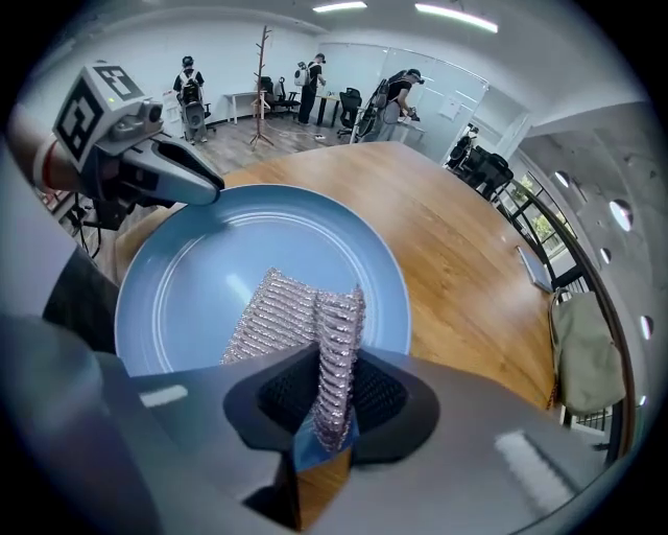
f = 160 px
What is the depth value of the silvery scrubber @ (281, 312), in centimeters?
About 11.9 centimeters.
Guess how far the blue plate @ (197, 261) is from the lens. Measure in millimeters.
Looks like 128 millimeters.
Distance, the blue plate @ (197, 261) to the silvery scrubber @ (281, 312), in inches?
Somewhere around 4.1 inches.
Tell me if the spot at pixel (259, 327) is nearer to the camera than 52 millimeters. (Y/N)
N
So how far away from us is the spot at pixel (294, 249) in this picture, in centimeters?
Depth: 15.9 centimeters.
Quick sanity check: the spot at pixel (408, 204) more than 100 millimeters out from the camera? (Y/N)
Y
